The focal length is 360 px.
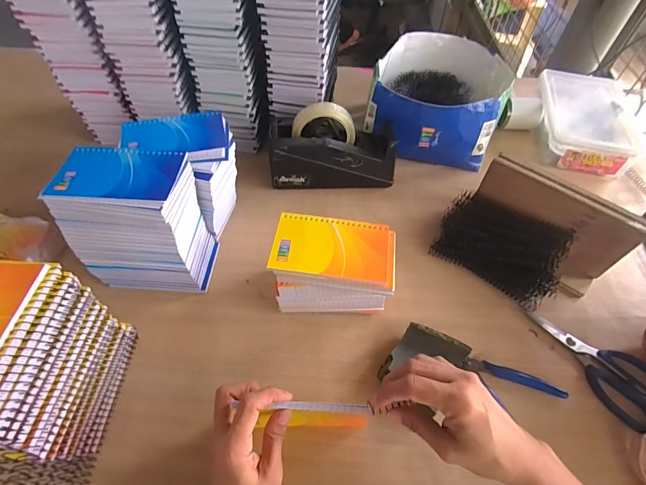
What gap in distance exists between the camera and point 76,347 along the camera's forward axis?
0.339m

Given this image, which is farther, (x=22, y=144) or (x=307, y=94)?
(x=22, y=144)

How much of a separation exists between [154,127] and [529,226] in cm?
55.9

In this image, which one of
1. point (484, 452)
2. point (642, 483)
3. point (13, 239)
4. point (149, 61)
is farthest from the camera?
point (149, 61)

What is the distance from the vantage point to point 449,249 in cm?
54.1

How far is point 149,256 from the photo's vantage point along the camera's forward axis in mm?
442

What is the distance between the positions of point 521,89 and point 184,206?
2.614ft

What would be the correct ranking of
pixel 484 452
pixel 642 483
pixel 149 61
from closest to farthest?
pixel 484 452
pixel 642 483
pixel 149 61

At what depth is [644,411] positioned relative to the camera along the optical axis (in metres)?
0.416

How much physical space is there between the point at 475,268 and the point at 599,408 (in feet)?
0.707

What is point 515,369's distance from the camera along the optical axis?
446 millimetres

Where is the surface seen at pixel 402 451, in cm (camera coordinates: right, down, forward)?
(8.6, 22.5, 38.4)

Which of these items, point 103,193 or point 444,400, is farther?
point 103,193

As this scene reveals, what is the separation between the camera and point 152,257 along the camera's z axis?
0.441 metres

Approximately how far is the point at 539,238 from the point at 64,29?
0.804m

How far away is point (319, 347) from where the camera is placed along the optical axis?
1.480 ft

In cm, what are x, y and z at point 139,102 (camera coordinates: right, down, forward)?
(-31.5, -24.1, 61.2)

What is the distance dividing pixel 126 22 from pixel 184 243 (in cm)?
34.3

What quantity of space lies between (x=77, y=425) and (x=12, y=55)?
0.996 m

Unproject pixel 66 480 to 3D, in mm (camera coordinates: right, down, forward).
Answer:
(-239, 221, 330)

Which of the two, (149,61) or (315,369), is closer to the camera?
(315,369)

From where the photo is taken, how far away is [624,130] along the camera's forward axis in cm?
68.1

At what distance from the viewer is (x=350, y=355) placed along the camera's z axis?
0.448m
